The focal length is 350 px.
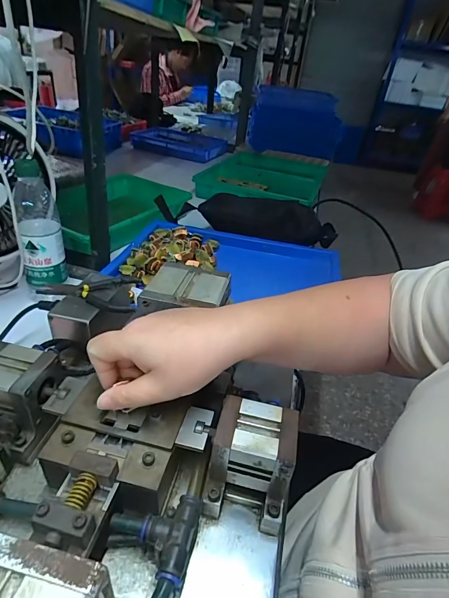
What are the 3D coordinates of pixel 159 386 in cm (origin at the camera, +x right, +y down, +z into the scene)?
(-5.2, 6.9, 28.0)

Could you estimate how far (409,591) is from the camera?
6.99 inches

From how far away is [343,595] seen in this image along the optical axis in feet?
0.797

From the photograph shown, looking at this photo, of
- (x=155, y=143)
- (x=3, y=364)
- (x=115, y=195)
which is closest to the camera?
(x=3, y=364)

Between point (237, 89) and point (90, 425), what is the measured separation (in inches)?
108.67

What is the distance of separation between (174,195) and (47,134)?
1.512ft

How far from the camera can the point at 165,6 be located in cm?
71.8

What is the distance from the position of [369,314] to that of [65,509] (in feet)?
0.980

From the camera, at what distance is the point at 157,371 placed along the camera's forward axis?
27.9cm

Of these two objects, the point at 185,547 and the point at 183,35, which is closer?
the point at 185,547

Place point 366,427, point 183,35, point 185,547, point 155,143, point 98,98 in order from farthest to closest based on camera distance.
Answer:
point 155,143 → point 366,427 → point 183,35 → point 98,98 → point 185,547

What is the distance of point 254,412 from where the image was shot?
12.03 inches

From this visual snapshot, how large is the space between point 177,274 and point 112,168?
1.081 meters

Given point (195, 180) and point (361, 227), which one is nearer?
point (361, 227)

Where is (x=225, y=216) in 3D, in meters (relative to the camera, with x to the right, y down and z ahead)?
(0.003, -0.184, 0.793)

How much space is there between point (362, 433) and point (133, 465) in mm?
1194

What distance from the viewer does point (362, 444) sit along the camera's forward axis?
1.244 metres

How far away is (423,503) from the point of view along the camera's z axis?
19.4 centimetres

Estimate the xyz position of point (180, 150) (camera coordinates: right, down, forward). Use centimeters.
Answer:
(-17.5, -59.0, 140.7)

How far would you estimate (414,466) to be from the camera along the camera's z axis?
0.701 feet

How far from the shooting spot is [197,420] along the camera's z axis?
0.319 metres

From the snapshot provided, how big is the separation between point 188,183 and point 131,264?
863 mm

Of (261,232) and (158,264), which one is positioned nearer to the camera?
(158,264)
